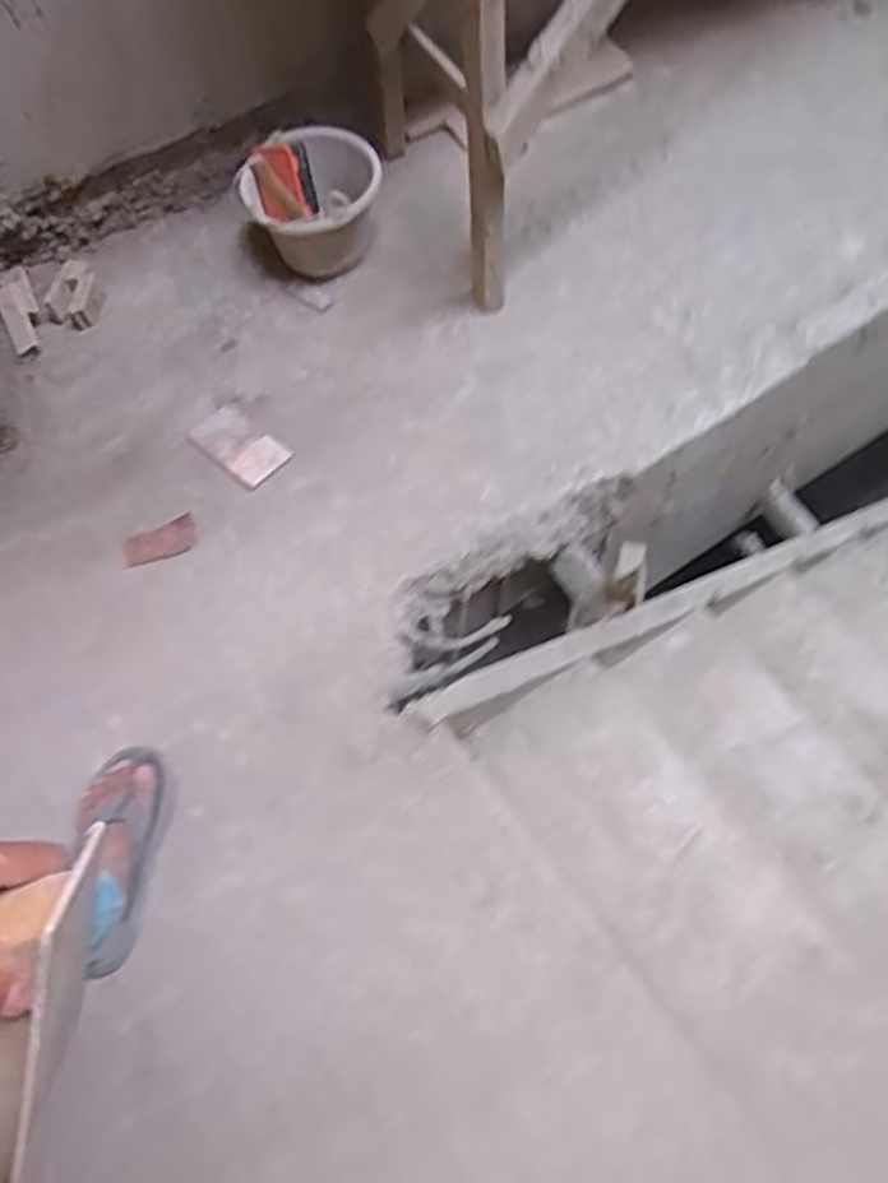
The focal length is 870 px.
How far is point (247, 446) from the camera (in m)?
1.402
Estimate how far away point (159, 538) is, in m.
1.326
